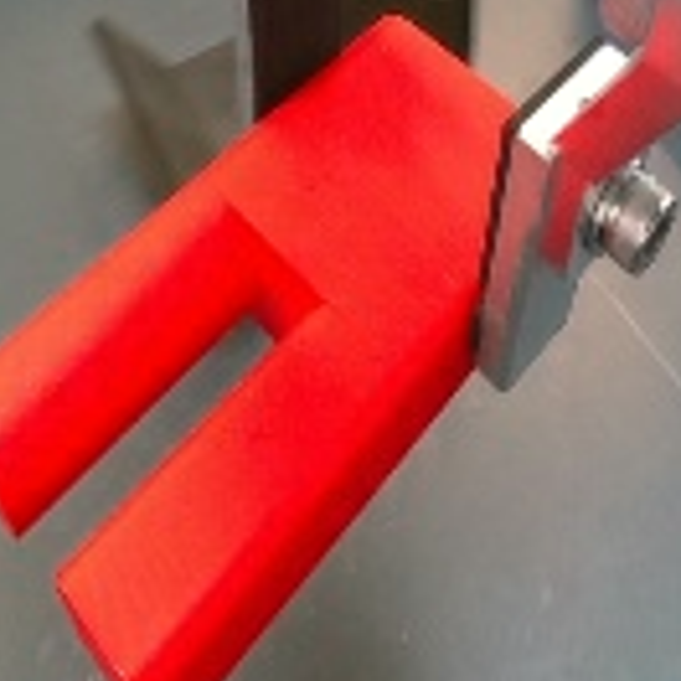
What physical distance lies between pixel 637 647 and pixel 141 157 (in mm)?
241

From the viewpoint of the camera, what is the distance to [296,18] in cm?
15.8

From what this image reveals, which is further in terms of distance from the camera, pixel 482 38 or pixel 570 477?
pixel 482 38

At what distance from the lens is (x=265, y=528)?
0.385 feet

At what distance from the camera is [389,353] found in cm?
13.1

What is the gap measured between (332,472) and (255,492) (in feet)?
0.04

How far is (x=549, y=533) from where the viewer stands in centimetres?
25.1

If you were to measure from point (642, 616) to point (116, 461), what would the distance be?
0.17 metres

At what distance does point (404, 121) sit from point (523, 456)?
0.13m

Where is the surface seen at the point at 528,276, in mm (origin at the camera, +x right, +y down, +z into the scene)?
(28, -7, 121)

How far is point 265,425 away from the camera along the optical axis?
0.12m

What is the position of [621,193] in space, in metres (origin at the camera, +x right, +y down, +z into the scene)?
(0.039, -0.015, 0.112)

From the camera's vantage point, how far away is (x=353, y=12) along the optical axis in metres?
0.34

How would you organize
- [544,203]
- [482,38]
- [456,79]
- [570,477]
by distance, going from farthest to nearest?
1. [482,38]
2. [570,477]
3. [456,79]
4. [544,203]

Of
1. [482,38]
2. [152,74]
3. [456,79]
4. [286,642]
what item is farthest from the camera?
[482,38]

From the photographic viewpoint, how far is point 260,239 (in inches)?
5.63

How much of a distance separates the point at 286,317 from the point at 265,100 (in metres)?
0.04

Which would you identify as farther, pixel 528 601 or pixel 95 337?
pixel 528 601

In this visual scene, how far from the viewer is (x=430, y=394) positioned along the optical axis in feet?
0.45

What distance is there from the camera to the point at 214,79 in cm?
35.8

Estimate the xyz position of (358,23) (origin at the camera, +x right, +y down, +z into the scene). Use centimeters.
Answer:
(0.8, -10.0, 34.2)

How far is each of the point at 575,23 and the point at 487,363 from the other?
278 millimetres
